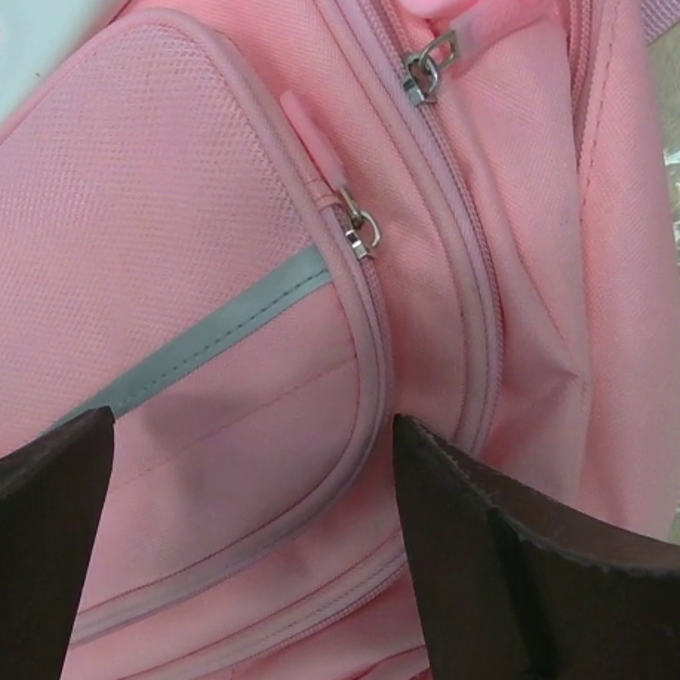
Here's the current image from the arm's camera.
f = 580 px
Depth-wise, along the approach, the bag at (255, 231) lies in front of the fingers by 3.0 cm.
